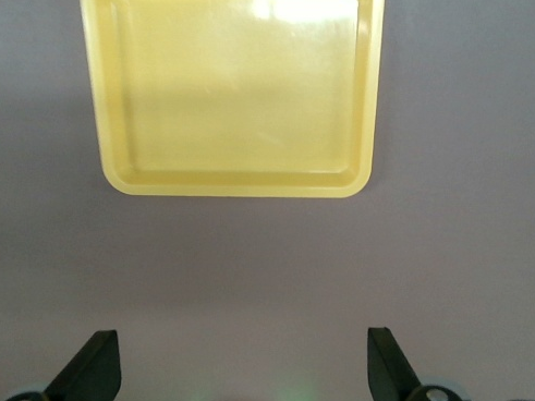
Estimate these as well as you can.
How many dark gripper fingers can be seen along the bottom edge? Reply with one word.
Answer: Two
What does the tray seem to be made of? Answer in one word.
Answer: Plastic
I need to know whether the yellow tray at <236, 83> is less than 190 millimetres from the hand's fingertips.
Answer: no
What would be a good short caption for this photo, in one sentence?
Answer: An empty yellow tray rests on a plain grey surface in front of a gripper's two dark fingers.
